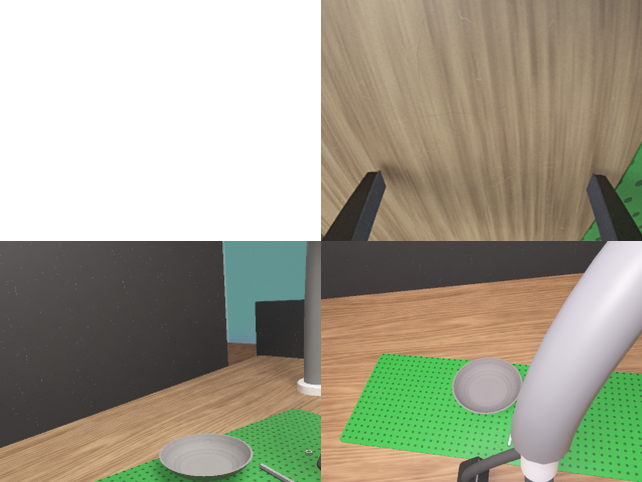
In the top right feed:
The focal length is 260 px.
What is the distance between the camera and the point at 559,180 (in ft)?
0.360

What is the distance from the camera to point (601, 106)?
0.287 ft

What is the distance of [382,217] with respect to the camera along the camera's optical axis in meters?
0.134

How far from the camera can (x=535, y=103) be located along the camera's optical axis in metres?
0.088

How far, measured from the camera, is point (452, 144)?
0.101 m

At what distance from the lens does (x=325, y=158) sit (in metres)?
0.109

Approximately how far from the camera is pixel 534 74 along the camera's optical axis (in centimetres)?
8.2

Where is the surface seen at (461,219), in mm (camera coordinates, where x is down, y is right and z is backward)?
(51, -10, -130)

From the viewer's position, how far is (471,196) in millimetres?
118

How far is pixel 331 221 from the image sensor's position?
0.468ft

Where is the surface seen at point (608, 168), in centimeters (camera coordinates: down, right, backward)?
(2.0, 5.5, -10.5)
